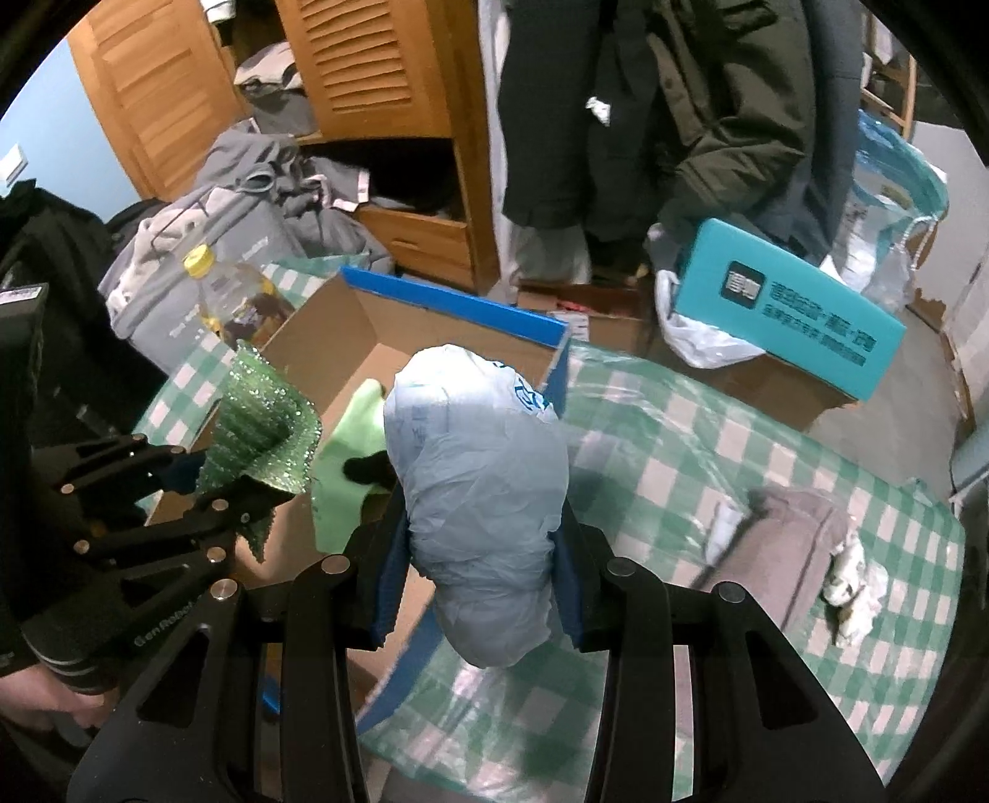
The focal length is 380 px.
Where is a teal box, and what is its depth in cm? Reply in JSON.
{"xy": [743, 285], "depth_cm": 36.5}
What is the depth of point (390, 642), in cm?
24.7
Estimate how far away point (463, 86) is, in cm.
50.8
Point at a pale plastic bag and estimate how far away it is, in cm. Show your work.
Position in the image: (475, 444)
Edge pixels: (409, 520), (567, 484)
Span in the image = sqrt((567 - 409)**2 + (520 - 484)**2) = 162 px
Actual span ~ 4.2 cm
Distance from the camera = focal length * actual span / span in the image = 380 * 4.2 / 162 = 9.9 cm
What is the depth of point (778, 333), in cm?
36.9
